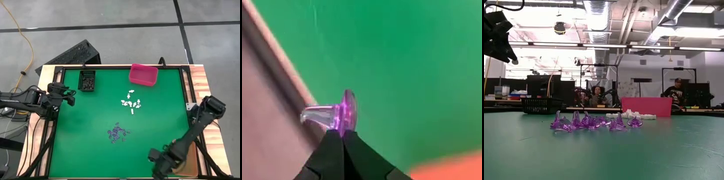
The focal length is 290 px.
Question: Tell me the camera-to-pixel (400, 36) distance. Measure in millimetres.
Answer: 161 mm

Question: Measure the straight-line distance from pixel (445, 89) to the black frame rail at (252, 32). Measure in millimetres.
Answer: 118 mm

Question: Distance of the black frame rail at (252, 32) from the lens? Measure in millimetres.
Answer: 168 mm

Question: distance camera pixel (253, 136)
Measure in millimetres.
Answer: 1144 mm

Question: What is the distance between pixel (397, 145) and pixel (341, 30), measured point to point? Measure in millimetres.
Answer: 79 mm

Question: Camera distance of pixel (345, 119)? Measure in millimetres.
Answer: 118 mm

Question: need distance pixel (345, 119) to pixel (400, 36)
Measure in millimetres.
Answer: 66 mm

